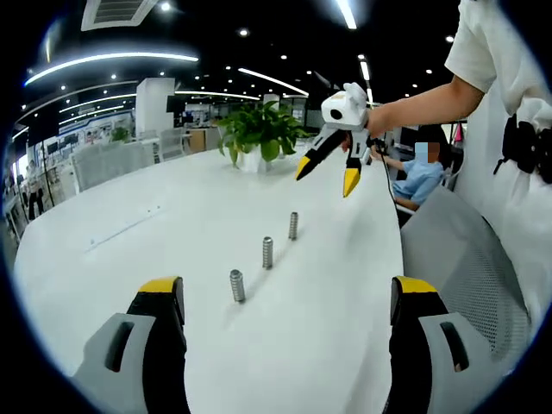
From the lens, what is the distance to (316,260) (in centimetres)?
30.9

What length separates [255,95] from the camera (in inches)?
220.27

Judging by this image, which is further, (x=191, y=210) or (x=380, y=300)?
(x=191, y=210)

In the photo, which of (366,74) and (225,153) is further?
(366,74)

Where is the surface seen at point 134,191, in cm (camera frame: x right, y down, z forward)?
(-56.5, -3.6, 52.0)

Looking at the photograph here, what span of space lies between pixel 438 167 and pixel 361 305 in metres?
1.061

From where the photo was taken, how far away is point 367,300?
0.226 metres

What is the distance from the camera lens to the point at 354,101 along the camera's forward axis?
10.30 inches

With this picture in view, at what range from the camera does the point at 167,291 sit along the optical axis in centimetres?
7.4

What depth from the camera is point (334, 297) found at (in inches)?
9.24

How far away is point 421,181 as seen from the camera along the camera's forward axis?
875mm

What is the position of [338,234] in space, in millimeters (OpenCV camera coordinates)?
(123, 73, 389)

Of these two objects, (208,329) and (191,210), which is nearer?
(208,329)

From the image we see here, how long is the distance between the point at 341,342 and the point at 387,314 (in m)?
0.087

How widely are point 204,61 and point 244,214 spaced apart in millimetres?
5333

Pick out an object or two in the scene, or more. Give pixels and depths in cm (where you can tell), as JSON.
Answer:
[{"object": "grey mesh chair", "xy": [466, 260]}, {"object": "potted plant", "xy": [263, 129], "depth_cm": 64.8}]

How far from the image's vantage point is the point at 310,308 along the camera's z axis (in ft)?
0.720

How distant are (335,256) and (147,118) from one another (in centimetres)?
587.9
